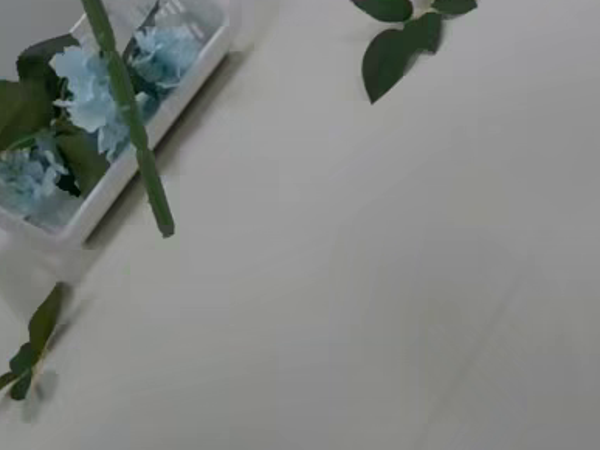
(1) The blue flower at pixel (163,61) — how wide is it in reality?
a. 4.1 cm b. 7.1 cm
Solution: b
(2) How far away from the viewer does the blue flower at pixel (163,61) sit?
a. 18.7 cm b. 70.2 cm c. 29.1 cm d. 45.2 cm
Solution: b
